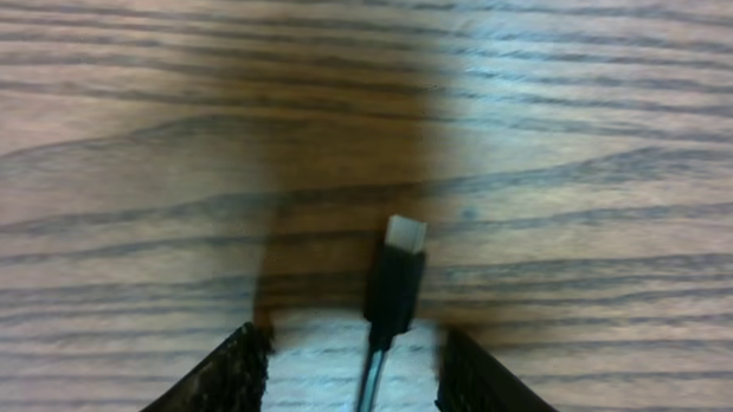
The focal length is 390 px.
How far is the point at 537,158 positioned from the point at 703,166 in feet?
0.124

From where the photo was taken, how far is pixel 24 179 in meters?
0.094

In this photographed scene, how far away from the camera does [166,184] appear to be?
0.093 m

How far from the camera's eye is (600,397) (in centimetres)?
10.2

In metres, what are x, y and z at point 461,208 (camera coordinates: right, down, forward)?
(0.022, 0.001, 0.092)

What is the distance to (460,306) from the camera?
97mm

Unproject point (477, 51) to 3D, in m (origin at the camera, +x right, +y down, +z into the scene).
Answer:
(0.024, -0.034, 0.084)

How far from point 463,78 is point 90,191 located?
0.094 meters

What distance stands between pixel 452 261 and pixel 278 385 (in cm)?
5.8

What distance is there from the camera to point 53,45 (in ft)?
0.285

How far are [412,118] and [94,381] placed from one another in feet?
0.372

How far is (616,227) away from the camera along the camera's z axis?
9.2 cm

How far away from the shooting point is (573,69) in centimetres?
8.4

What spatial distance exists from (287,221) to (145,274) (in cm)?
4.1

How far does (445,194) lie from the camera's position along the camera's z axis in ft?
0.300

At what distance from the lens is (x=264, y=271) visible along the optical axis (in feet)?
0.318

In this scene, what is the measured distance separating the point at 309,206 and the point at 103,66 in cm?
5.8

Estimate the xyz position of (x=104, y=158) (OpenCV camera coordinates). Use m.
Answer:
(-0.064, -0.012, 0.092)
